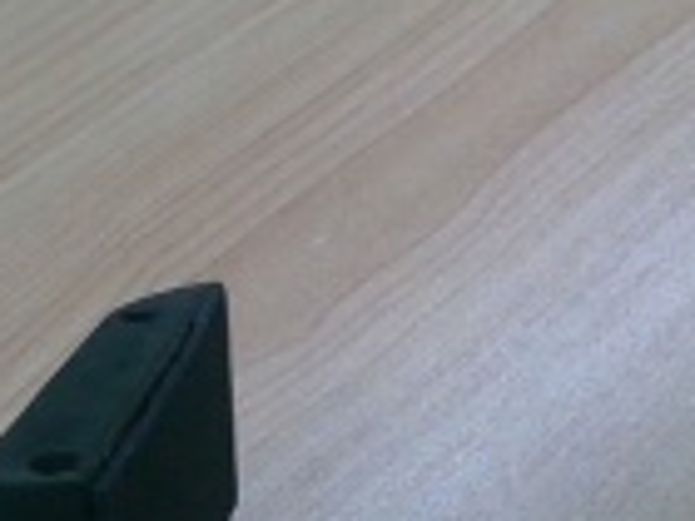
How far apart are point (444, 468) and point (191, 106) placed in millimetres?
89

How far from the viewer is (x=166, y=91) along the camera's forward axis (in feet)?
0.662

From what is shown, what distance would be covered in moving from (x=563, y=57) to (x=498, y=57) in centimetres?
1.2

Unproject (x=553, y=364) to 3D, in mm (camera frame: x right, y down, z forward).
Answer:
(29, 15, 149)

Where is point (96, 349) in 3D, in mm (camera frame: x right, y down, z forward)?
(-20, 7, 89)

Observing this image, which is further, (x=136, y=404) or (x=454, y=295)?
(x=454, y=295)

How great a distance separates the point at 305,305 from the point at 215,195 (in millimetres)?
30

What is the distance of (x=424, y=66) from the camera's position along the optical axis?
19.4 centimetres

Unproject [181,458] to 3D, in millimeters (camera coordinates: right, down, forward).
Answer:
(-13, 16, 86)

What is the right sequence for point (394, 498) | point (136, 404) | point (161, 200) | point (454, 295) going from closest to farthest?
point (136, 404) → point (394, 498) → point (454, 295) → point (161, 200)

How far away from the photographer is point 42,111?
0.204 metres

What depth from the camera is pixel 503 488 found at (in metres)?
0.138

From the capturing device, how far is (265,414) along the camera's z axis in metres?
0.152

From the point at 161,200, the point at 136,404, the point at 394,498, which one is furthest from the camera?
the point at 161,200

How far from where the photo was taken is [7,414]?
0.160 meters

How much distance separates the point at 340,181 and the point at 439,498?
61mm

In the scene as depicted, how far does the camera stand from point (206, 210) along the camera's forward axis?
18.0 cm

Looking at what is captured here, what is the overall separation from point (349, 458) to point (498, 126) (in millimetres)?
66

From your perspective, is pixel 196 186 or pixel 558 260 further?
pixel 196 186

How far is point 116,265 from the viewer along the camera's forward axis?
0.575ft

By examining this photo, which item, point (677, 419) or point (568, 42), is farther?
point (568, 42)

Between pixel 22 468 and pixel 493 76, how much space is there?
136 millimetres

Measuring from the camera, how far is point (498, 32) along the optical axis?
0.197 m
